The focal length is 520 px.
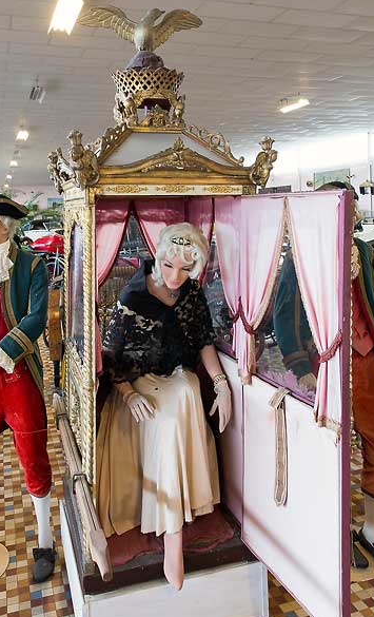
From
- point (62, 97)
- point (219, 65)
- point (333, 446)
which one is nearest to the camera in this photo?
point (333, 446)

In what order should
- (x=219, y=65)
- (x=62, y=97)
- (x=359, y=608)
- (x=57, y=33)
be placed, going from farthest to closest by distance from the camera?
(x=62, y=97), (x=219, y=65), (x=359, y=608), (x=57, y=33)

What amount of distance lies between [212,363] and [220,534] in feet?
1.85

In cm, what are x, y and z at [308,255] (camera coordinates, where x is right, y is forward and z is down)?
(27, 117, -11)

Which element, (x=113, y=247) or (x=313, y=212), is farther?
(x=113, y=247)

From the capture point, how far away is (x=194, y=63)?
3.21m

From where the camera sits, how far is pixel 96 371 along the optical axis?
161 cm

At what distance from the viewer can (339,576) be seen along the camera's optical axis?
1.09m

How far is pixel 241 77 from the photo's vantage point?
4289mm

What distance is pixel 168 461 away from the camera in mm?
1591

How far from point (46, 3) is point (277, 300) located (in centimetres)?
84

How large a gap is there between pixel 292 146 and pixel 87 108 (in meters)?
3.79

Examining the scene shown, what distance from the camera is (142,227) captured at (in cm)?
204

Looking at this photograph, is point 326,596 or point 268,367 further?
point 268,367

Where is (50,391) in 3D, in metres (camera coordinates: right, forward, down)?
(-1.01, 3.78, 0.61)

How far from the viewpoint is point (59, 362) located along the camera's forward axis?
113 inches

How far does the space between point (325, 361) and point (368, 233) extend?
21.1ft

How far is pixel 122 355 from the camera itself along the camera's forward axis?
69.2 inches

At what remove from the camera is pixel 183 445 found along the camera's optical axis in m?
1.60

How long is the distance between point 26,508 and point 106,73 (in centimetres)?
255

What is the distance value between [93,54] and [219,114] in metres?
2.17

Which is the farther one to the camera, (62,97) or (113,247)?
(62,97)

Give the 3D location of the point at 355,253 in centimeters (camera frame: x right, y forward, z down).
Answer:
(53, 168, -17)
